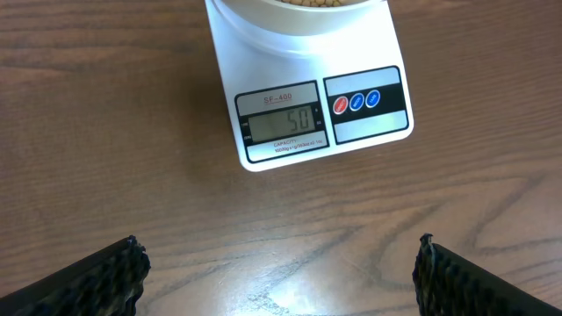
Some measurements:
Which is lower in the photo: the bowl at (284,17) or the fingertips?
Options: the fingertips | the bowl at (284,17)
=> the fingertips
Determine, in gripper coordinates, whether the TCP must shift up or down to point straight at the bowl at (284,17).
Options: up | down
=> up
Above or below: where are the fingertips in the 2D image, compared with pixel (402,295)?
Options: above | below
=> above
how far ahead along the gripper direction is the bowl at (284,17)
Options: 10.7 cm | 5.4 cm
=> 10.7 cm
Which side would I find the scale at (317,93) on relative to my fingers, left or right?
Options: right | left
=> right
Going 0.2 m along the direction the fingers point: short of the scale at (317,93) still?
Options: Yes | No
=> No
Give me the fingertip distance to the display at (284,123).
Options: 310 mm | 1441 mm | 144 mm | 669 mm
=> 144 mm
